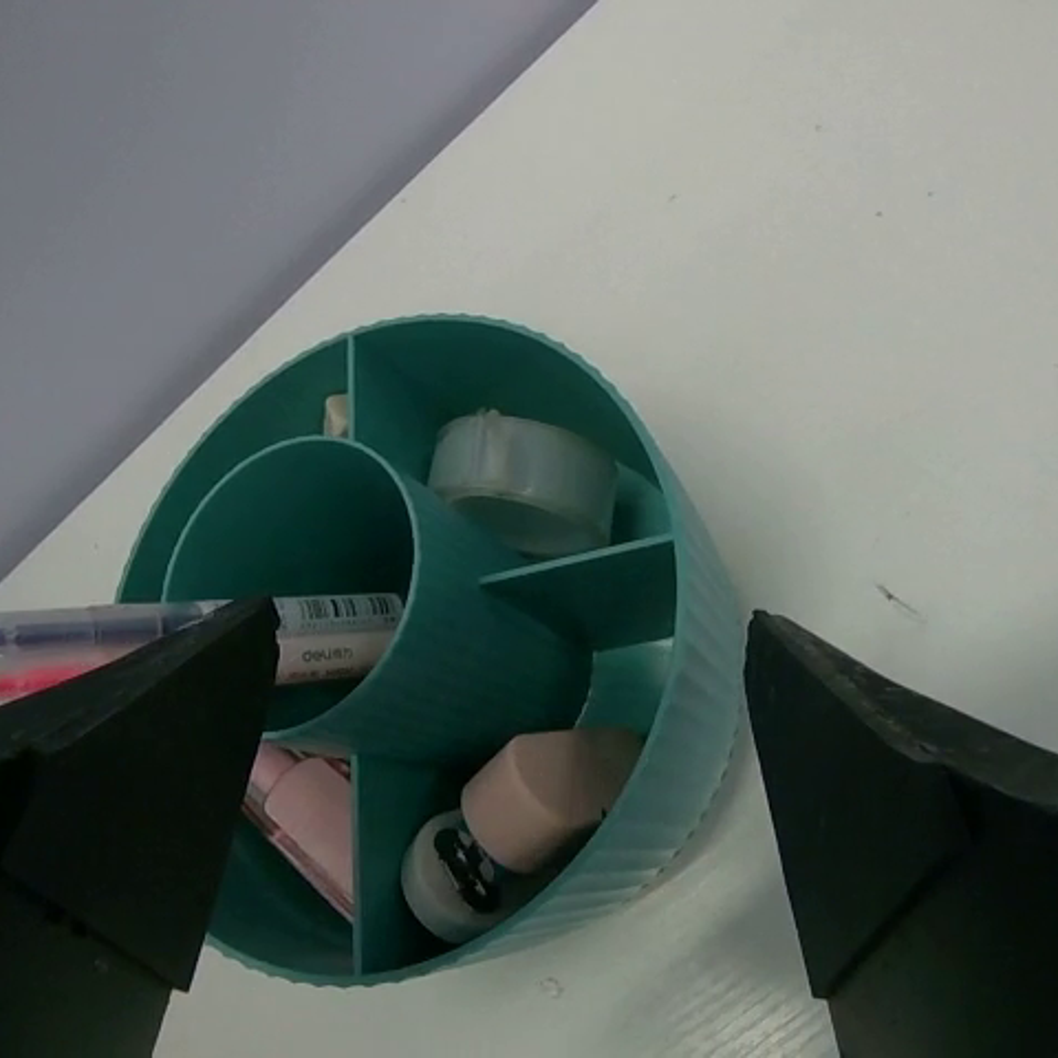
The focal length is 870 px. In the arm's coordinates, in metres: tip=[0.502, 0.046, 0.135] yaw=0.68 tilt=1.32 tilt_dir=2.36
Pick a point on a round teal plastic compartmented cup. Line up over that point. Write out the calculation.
Round teal plastic compartmented cup: at (620, 633)
Going straight down, the gripper lands at: (685, 746)
Error right in the image: about -0.004 m
Error up in the image: about 0.022 m
Image right, in the arm's axes = (cos(yaw), sin(yaw)) = (cos(0.68), sin(0.68)) = (0.778, 0.629)
Image up, in the arm's axes = (-sin(yaw), cos(yaw)) = (-0.629, 0.778)
Move = error right * image right + error up * image up = -0.004 * (0.778, 0.629) + 0.022 * (-0.629, 0.778) = (-0.017, 0.015) m
Target = tip + move = (0.502, 0.046) + (-0.017, 0.015) = (0.485, 0.061) m
Distance to move = sqrt((-0.017)^2 + 0.015^2) = 0.023 m
Lined up already (within 0.02 m)? 0.023 >= 0.02, so no
